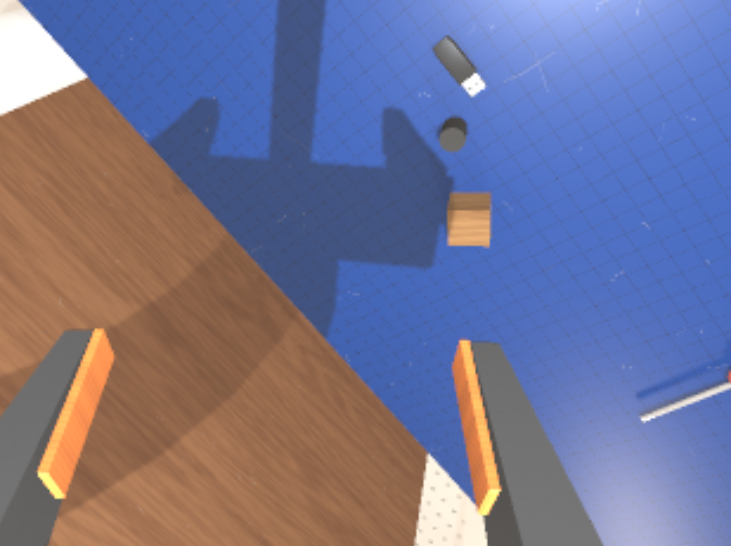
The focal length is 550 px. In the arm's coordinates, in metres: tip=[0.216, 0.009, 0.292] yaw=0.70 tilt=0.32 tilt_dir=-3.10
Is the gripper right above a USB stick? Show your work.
USB stick: at (457, 65)
Spot straight below the gripper: (436, 37)
Gap right in the picture ≈ 0.016 m
Gap up in the picture ≈ -0.016 m
Picture right, in the arm's axes = (cos(yaw), sin(yaw)) = (cos(0.70), sin(0.70)) = (0.765, 0.644)
Picture up, in the arm's axes = (-sin(yaw), cos(yaw)) = (-0.644, 0.765)
Move = gap right × picture right + gap up × picture up = 0.016 × (0.765, 0.644) + (-0.016) × (-0.644, 0.765) = (0.023, -0.002) m
New position = tip + move = (0.216, 0.009) + (0.023, -0.002) = (0.239, 0.007) m
Length of the move = √(0.023² + (-0.002)²) = 0.023 m
Lined up (within 0.02 m)? 0.023 ≥ 0.02, so no
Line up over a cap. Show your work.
Cap: at (453, 133)
Spot straight below the gripper: (436, 37)
Gap right in the picture ≈ 0.021 m
Gap up in the picture ≈ -0.059 m
Picture right, in the arm's axes = (cos(yaw), sin(yaw)) = (cos(0.70), sin(0.70)) = (0.765, 0.644)
Picture up, in the arm's axes = (-sin(yaw), cos(yaw)) = (-0.644, 0.765)
Move = gap right × picture right + gap up × picture up = 0.021 × (0.765, 0.644) + (-0.059) × (-0.644, 0.765) = (0.054, -0.032) m
New position = tip + move = (0.216, 0.009) + (0.054, -0.032) = (0.270, -0.023) m
Length of the move = √(0.054² + (-0.032)²) = 0.063 m
Lined up before the move (within 0.02 m)? 0.063 ≥ 0.02, so no
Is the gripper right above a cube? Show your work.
Cube: at (469, 218)
Spot straight below the gripper: (436, 37)
Gap right in the picture ≈ 0.041 m
Gap up in the picture ≈ -0.121 m
Picture right, in the arm's axes = (cos(yaw), sin(yaw)) = (cos(0.70), sin(0.70)) = (0.765, 0.644)
Picture up, in the arm's axes = (-sin(yaw), cos(yaw)) = (-0.644, 0.765)
Move = gap right × picture right + gap up × picture up = 0.041 × (0.765, 0.644) + (-0.121) × (-0.644, 0.765) = (0.109, -0.066) m
New position = tip + move = (0.216, 0.009) + (0.109, -0.066) = (0.325, -0.057) m
Length of the move = √(0.109² + (-0.066)²) = 0.127 m
Lined up (within 0.02 m)? 0.127 ≥ 0.02, so no
